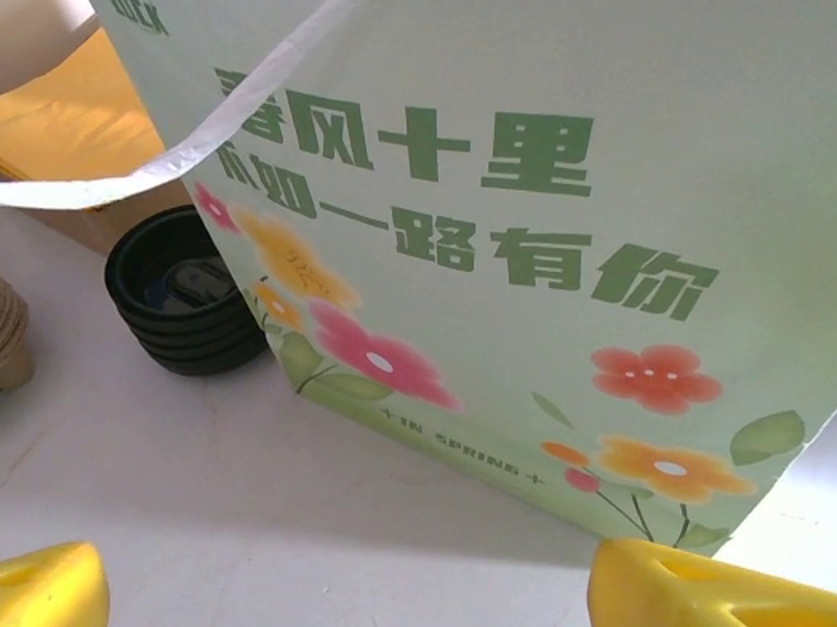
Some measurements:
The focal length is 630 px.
- What left-right shift would put the TCP in line with the bag at (528, 221)?
- right: 3.7 cm
- In the end effector frame, what up/down move lines me up with the bag at (528, 221)?
- up: 3.9 cm
- Along the approach axis only, how far from the fingertips to the bag at (528, 221)?
- 5.4 cm
